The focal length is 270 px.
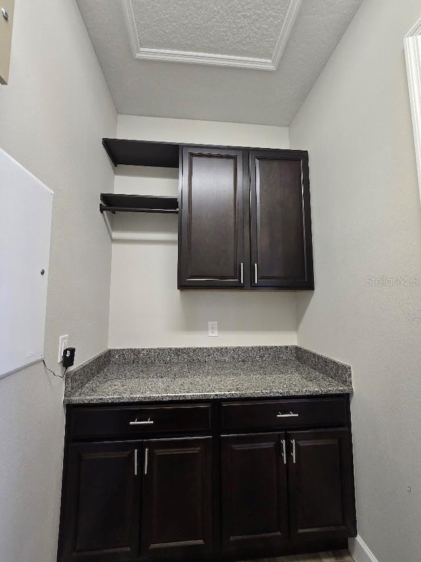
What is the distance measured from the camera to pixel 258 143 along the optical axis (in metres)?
2.36

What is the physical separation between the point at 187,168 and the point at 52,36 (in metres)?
0.96

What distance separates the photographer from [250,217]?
1.96 m

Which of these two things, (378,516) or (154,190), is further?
(154,190)

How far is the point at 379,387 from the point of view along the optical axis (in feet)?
4.33

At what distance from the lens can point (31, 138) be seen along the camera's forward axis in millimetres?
1036

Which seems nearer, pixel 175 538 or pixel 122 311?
pixel 175 538

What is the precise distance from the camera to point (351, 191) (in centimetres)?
153

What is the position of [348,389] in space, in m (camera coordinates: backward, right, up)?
(-1.53, 0.78, -0.60)

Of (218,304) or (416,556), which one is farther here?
(218,304)

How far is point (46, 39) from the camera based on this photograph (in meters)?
1.13

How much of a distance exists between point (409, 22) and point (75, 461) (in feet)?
8.24

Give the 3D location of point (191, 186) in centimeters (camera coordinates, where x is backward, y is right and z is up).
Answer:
(-194, -13, 67)

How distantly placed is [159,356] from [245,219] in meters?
1.20

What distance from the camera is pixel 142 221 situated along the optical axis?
7.12 ft

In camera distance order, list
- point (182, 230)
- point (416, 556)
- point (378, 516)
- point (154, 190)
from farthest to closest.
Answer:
point (154, 190), point (182, 230), point (378, 516), point (416, 556)

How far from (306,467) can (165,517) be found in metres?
0.79

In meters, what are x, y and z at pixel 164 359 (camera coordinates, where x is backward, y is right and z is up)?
(-2.08, -0.35, -0.59)

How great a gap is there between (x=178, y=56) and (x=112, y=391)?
2023 millimetres

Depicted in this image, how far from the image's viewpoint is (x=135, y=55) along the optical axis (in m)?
1.68

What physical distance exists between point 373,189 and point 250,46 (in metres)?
1.15

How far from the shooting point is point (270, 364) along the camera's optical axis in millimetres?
2137

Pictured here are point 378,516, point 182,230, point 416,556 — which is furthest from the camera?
point 182,230
